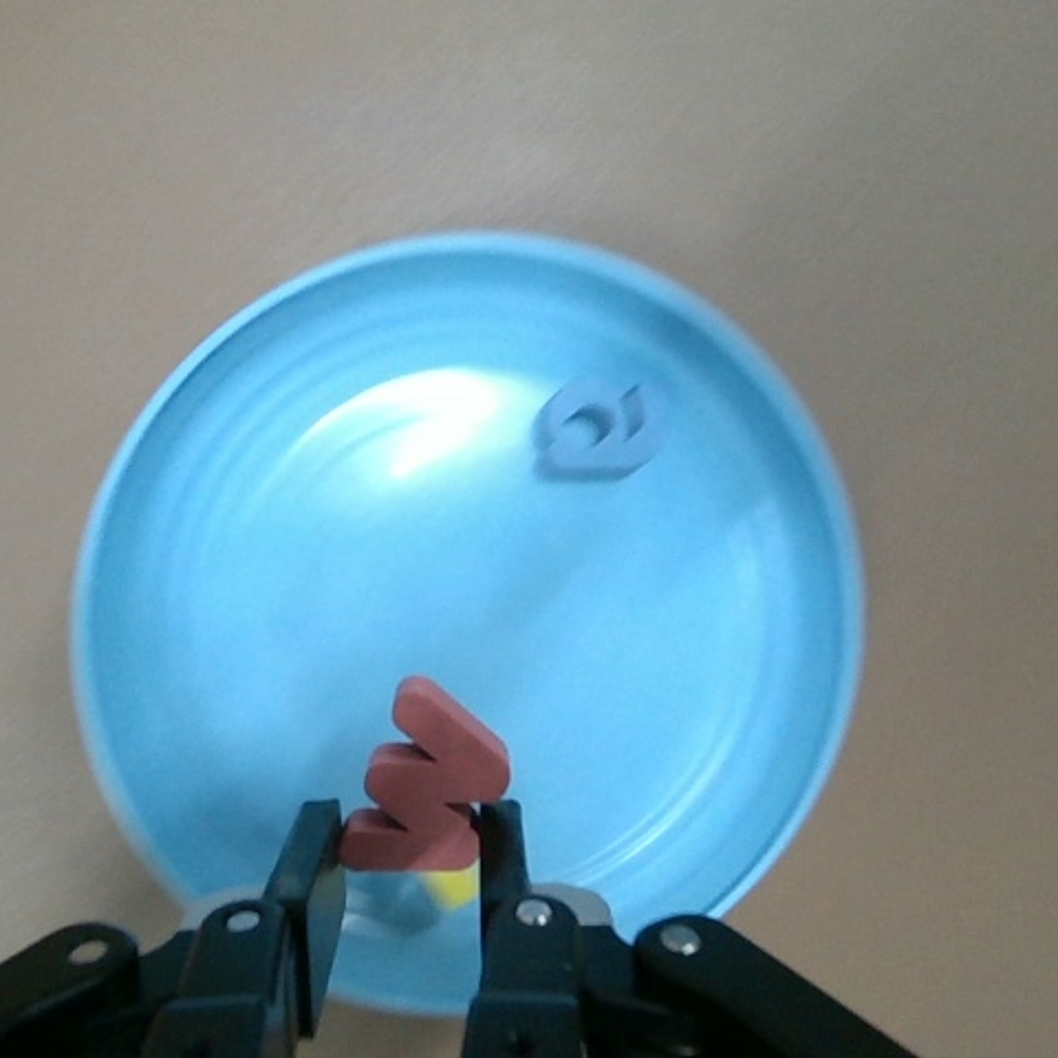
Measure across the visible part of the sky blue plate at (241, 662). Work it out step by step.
True span ~ 19.6 cm
Edges: (77, 571), (861, 591)
Apparent span = sqrt((861 - 77)**2 + (591 - 571)**2) = 784 px
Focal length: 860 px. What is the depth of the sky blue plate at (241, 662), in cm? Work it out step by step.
Distance = focal length * true span / apparent span = 860 * 19.6 / 784 = 21.5 cm
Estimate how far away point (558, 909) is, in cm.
11.8
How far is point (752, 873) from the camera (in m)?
0.22
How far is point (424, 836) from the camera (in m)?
0.14
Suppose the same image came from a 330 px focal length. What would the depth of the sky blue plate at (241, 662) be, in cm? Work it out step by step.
Distance = focal length * true span / apparent span = 330 * 19.6 / 784 = 8.3 cm
